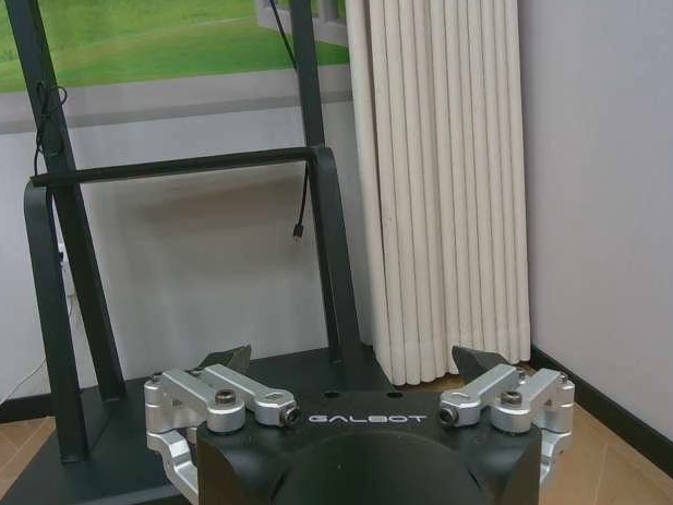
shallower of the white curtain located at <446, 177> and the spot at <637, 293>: the spot at <637, 293>
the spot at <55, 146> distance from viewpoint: 83 centimetres
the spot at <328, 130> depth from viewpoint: 103 centimetres
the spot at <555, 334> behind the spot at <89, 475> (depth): 27 centimetres
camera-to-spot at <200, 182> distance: 101 centimetres
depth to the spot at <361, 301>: 111 centimetres
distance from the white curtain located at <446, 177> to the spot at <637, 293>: 42 centimetres
